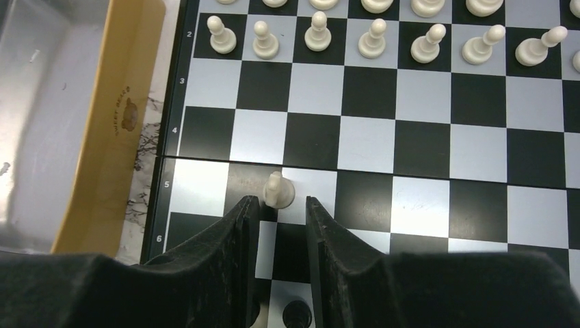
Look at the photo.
Tell me the distance from the camera to point <162, 292>. Measure in cm.
Answer:
4.6
Give me the direct distance from point <162, 292> to point <358, 256>. Measure in cm.
Answer:
4.7
Which is further off, point <358, 256> or point <275, 276>?
Answer:
point <275, 276>
Compare the depth of point <472, 32> and point <354, 249>. Which is farther?
Answer:
point <472, 32>
Is it more than 40 centimeters from the camera to point <178, 158>? Reply YES or NO.
Answer:
NO
Give me the depth of point <196, 42>. Measure in cm.
Answer:
18.8
Let me check the distance from point <178, 158> to point <472, 32>. Measure in cm.
Answer:
19.4
